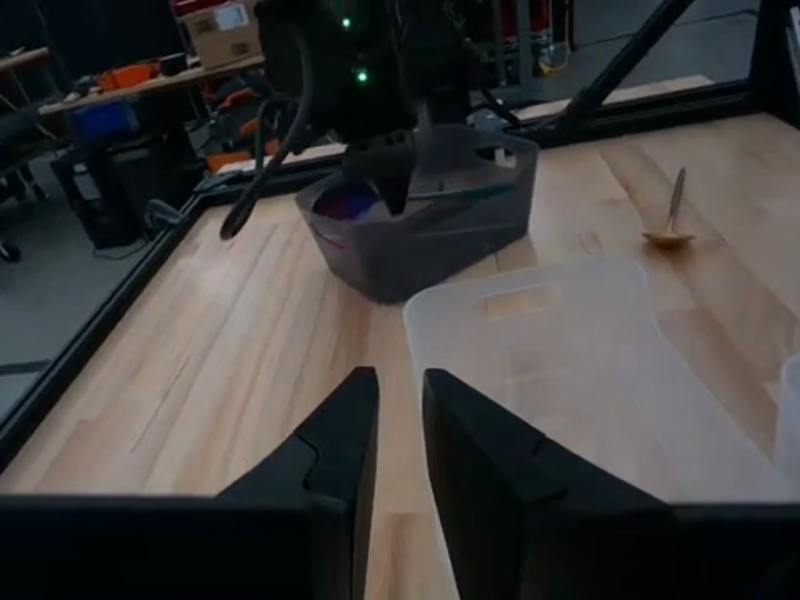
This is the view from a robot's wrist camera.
(1) What depth would a depth sensor at the camera report for the gold spoon? I need it in centimetres. No need to be exact. Tell me briefly.
Solution: From where the picture was taken, the gold spoon is about 44 cm away.
